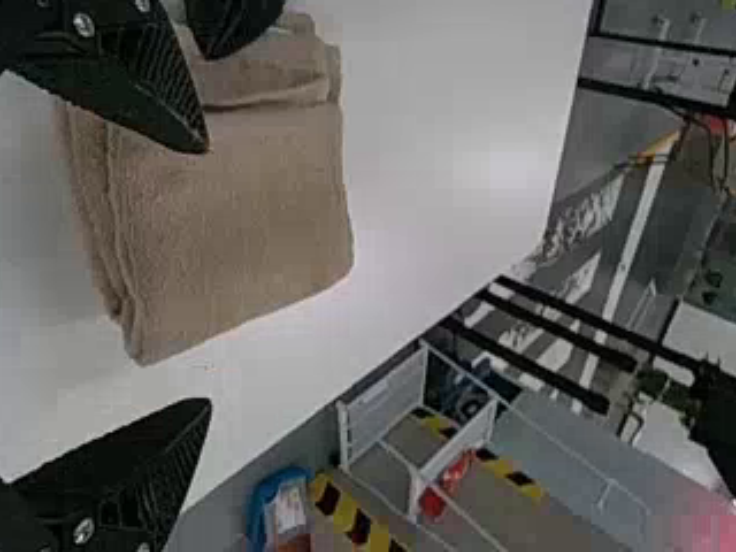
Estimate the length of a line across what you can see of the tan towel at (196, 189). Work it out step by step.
Physical span: about 17.3 cm
Opposite edges: (79, 211), (340, 164)
Apparent span = sqrt((340 - 79)^2 + (211 - 164)^2) = 265 px
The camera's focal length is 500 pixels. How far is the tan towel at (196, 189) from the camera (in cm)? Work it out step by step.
Distance from the camera = focal length * physical span / apparent span = 500 * 17.3 / 265 = 32.6 cm
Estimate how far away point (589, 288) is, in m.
4.704
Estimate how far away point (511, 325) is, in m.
3.403
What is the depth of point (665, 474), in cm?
232.0
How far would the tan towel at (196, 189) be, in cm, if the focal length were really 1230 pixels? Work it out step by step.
Distance from the camera = focal length * physical span / apparent span = 1230 * 17.3 / 265 = 80.3 cm
